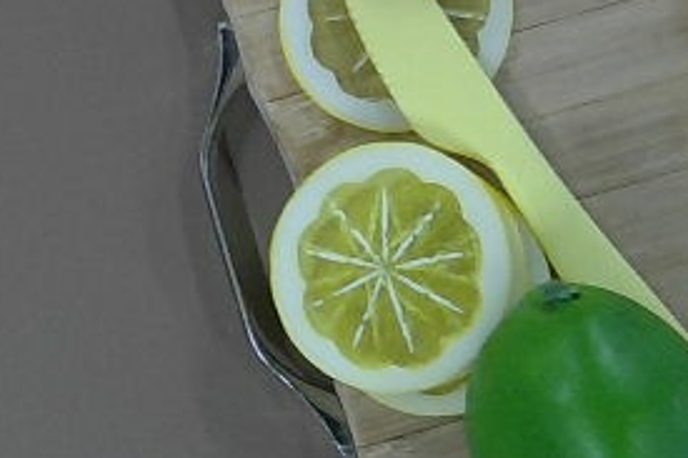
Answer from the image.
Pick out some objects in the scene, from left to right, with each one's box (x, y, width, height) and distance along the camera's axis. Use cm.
lemon slice: [270, 143, 250, 250], 27.7 cm
lemon slice: [368, 195, 185, 220], 28.3 cm

